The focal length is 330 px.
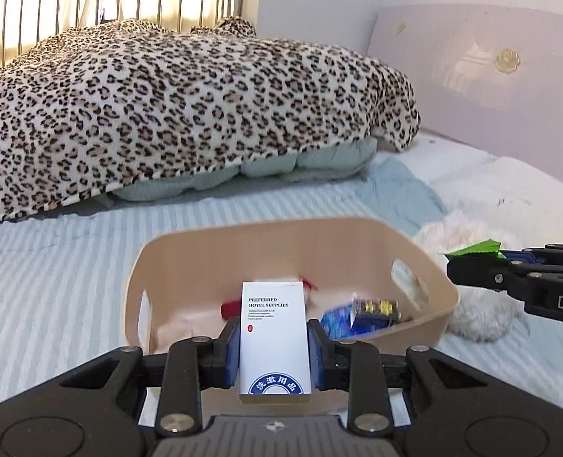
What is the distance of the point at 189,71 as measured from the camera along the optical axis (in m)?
0.619

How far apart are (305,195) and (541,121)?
0.732 m

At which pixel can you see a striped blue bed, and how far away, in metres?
(30, 294), 0.375 metres

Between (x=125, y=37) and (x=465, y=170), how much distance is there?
939 millimetres

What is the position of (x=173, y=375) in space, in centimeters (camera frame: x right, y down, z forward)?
(-2.8, 3.8, 7.7)

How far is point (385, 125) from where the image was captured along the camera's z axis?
2.836 feet

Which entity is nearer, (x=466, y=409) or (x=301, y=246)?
(x=466, y=409)

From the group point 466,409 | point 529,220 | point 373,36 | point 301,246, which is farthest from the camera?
point 373,36

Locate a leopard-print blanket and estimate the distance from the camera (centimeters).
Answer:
(150, 125), 59.7 centimeters

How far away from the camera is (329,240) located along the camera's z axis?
0.417 m

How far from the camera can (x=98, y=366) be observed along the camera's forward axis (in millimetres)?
78

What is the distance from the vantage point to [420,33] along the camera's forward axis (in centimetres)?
110.3

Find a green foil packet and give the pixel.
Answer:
[475,250]

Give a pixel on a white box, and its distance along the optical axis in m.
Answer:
[275, 339], 0.134 m

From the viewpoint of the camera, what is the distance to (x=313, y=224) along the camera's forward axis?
0.406m

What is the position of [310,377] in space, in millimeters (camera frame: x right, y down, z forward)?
(12, 59, 121)

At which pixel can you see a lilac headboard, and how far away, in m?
(497, 90), 0.831 m

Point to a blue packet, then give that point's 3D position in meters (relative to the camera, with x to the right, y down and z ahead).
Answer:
(338, 322), at (0.064, 0.104, 0.353)

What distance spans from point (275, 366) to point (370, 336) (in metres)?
0.119

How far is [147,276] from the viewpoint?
12.86 inches

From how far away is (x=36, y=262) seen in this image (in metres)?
0.449

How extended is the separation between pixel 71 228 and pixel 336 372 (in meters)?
0.602

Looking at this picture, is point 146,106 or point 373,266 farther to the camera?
point 146,106
